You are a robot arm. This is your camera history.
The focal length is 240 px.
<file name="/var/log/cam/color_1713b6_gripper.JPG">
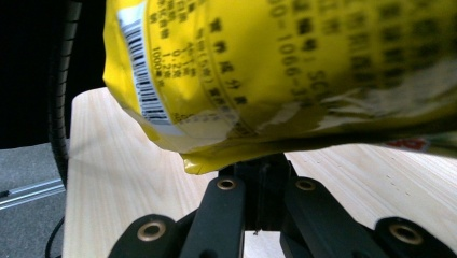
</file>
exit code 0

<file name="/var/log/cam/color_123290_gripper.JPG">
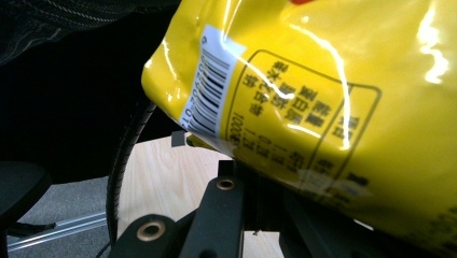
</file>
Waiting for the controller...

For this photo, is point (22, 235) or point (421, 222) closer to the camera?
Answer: point (421, 222)
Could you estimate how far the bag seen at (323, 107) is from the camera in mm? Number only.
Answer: 50
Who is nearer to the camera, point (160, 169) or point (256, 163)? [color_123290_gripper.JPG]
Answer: point (256, 163)
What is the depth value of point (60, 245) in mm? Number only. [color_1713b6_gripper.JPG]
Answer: 806
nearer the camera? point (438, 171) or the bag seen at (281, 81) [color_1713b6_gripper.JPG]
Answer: bag seen at (281, 81)
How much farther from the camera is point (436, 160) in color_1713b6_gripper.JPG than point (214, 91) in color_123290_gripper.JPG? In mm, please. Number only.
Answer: 155
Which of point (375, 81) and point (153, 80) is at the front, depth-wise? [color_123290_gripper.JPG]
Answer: point (375, 81)
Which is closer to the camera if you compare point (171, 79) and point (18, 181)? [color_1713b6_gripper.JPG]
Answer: point (171, 79)
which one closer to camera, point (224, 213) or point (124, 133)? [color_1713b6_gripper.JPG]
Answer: point (224, 213)
